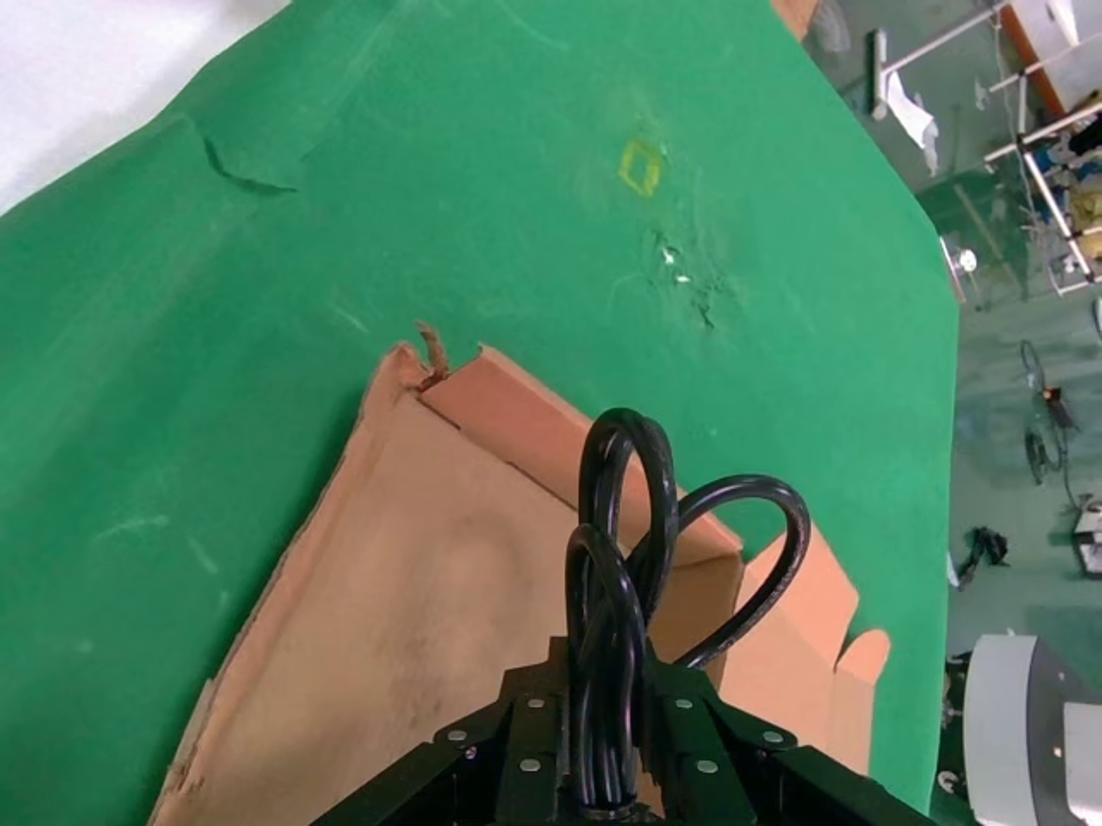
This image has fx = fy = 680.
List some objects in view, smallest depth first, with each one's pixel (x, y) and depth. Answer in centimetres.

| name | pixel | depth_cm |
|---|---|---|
| white paper | [78, 78] | 25.5 |
| cardboard box | [429, 565] | 29.2 |
| white paper | [916, 121] | 313.9 |

